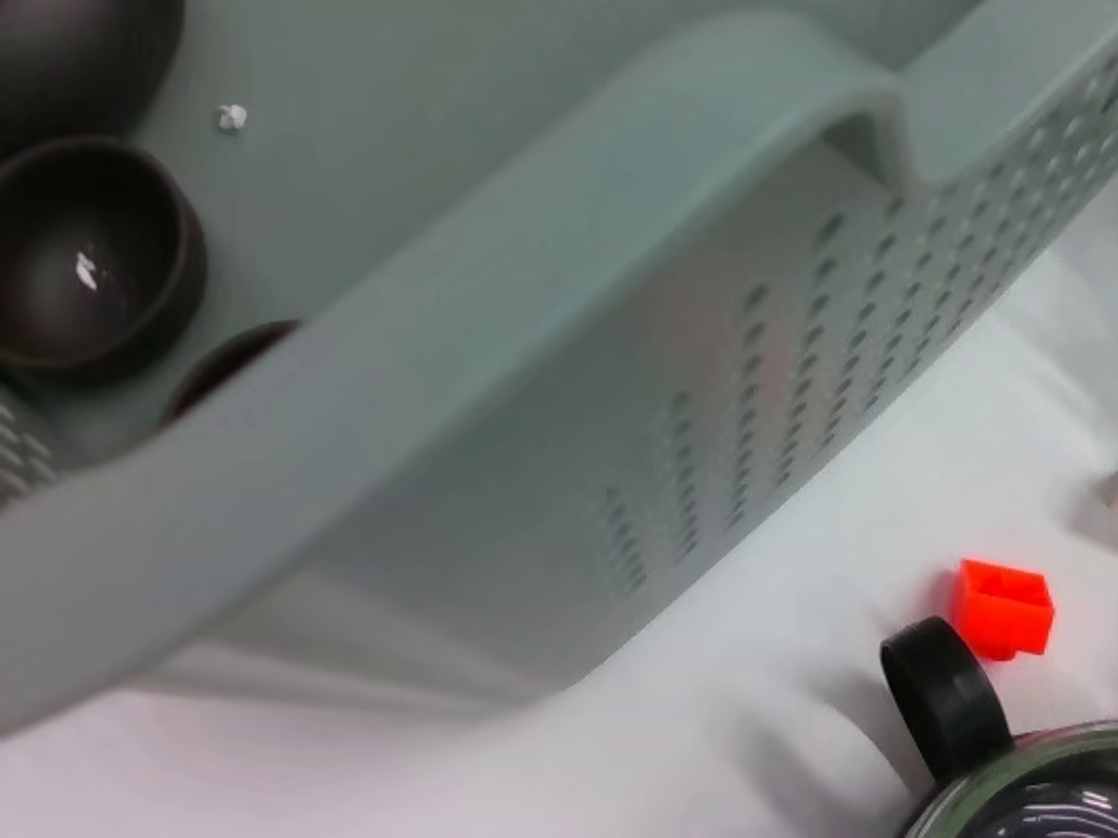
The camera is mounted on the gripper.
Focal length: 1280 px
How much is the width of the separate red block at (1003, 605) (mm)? 17 mm
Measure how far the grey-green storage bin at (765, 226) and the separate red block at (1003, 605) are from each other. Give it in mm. 149 mm
